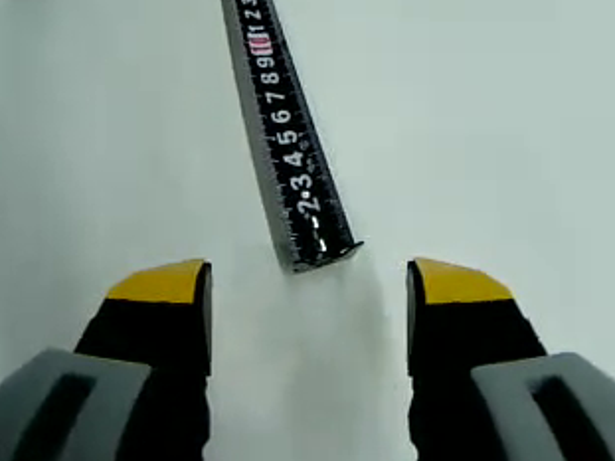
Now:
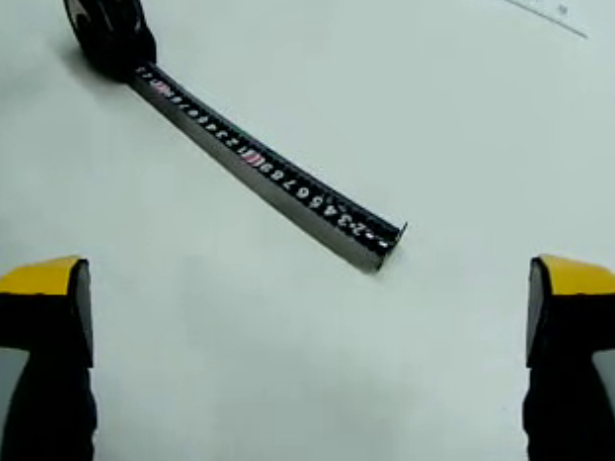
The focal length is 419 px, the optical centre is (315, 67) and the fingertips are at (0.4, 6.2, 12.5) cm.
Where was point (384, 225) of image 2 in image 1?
[340, 224]
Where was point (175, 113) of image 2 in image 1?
out of view
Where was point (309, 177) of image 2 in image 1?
[303, 103]
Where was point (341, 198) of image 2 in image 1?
[317, 153]
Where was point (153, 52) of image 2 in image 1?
out of view
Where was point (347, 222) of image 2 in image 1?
[301, 186]
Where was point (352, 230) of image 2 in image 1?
[299, 202]
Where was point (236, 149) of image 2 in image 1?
[248, 24]
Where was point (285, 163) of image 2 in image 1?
[291, 70]
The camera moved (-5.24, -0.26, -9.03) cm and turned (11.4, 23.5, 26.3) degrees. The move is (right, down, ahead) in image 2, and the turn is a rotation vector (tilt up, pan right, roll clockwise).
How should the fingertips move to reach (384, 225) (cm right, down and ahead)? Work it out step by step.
Match in image 1: (340, 224)
Lens distortion: small
Without the rotation = (340, 224) rotated by (-11.4, -23.5, -26.3) degrees = (261, 341)
Parallax in x = 261 - 384 = -123 px
Pixels from centre = 261 - 315 = -54 px
Depth = (focal length * move right - pixels from centre * move ahead) / parallax = (419 * (-5.24) - (-54) * (-9.03)) / (-123) = (-2195.56 - 487.62) / (-123) = -2683.18 / (-123) = 21.8 cm
Right of the camera ≈ 3.9 cm
Down from the camera ≈ 8.8 cm
From the fingertips = (right, down, depth) - fingertips = (3.9, 8.8, 21.8) - (0.4, 6.2, 12.5) = (3.5, 2.6, 9.3) cm
Between the fingers? no
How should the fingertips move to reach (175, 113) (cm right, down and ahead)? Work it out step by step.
Match in image 1: out of view, so can't triangulate
Depth by eye ≈ 28.1 cm
Right of the camera ≈ -9.8 cm
Down from the camera ≈ 3.2 cm
From the fingertips = (right, down, depth) - fingertips = (-9.8, 3.2, 28.1) - (0.4, 6.2, 12.5) = (-10.2, -3.0, 15.6) cm
Between the fingers? no
